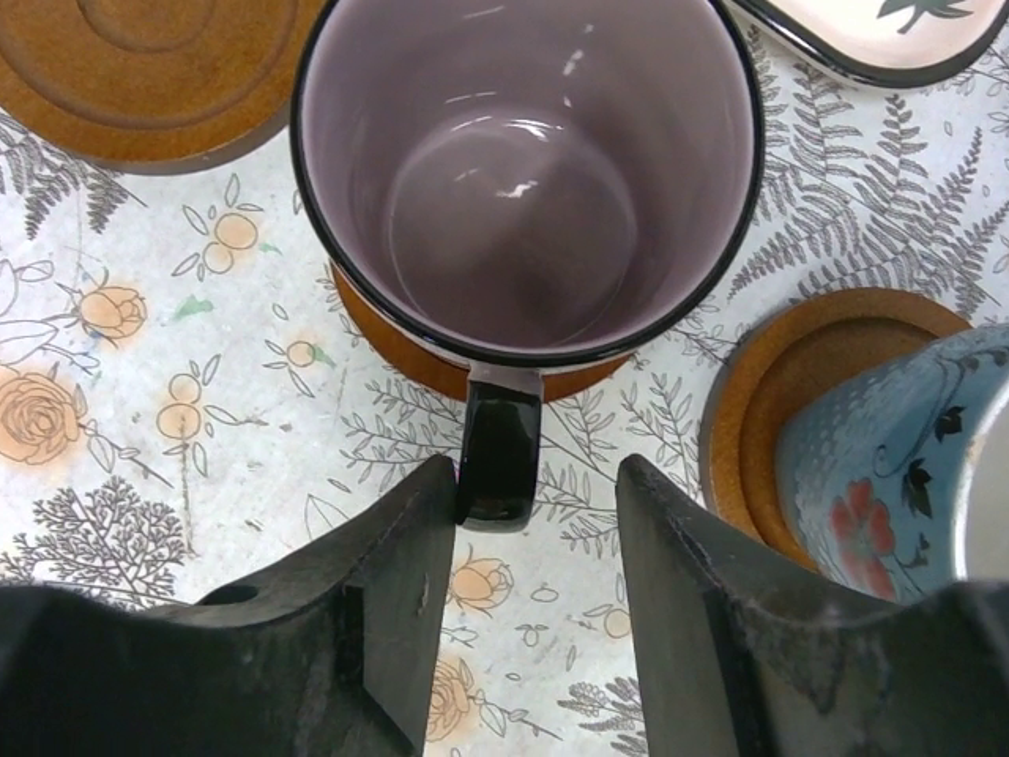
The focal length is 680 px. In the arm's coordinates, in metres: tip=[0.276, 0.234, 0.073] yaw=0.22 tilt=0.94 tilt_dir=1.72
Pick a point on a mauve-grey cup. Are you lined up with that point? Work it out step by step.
Mauve-grey cup: pixel (525, 133)
Going straight down, the gripper lands at: (535, 470)
Gap right in the picture ≈ -0.001 m
Gap up in the picture ≈ 0.083 m
Picture right, in the arm's axes = (cos(yaw), sin(yaw)) = (cos(0.22), sin(0.22)) = (0.976, 0.218)
Picture up, in the arm's axes = (-sin(yaw), cos(yaw)) = (-0.218, 0.976)
Move = gap right × picture right + gap up × picture up = -0.001 × (0.976, 0.218) + 0.083 × (-0.218, 0.976) = (-0.019, 0.081) m
Target = tip + move = (0.276, 0.234) + (-0.019, 0.081) = (0.257, 0.315) m
Length of the move = √((-0.019)² + 0.081²) = 0.083 m
Lined up (within 0.02 m)? 0.083 ≥ 0.02, so no
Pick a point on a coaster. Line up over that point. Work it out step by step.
Coaster: pixel (850, 330)
Going straight down, the gripper lands at: (535, 470)
Gap right in the picture ≈ 0.107 m
Gap up in the picture ≈ 0.041 m
Picture right, in the arm's axes = (cos(yaw), sin(yaw)) = (cos(0.22), sin(0.22)) = (0.976, 0.218)
Picture up, in the arm's axes = (-sin(yaw), cos(yaw)) = (-0.218, 0.976)
Move = gap right × picture right + gap up × picture up = 0.107 × (0.976, 0.218) + 0.041 × (-0.218, 0.976) = (0.095, 0.063) m
Target = tip + move = (0.276, 0.234) + (0.095, 0.063) = (0.371, 0.297) m
Length of the move = √(0.095² + 0.063²) = 0.114 m
Lined up before the move (within 0.02 m)? 0.114 ≥ 0.02, so no
